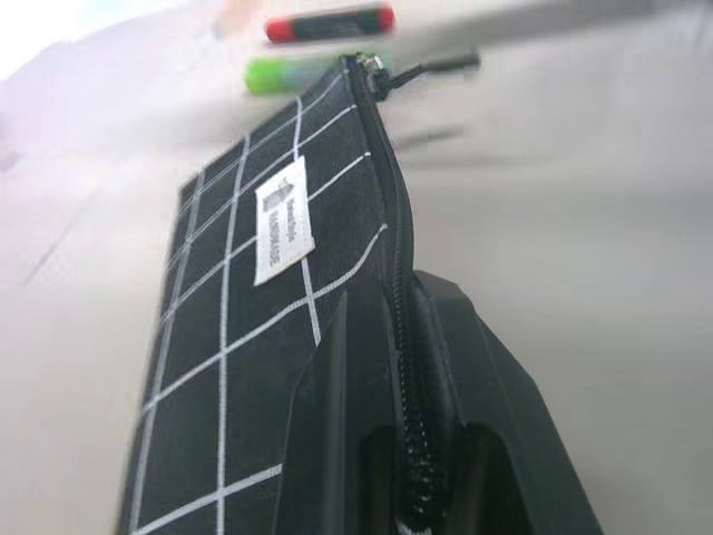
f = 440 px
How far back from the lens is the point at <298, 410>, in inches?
2.5 inches

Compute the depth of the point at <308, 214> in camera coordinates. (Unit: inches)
6.0 inches

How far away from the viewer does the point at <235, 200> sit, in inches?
7.7 inches

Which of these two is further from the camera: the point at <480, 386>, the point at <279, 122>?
the point at <279, 122>

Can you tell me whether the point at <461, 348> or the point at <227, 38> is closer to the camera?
the point at <461, 348>

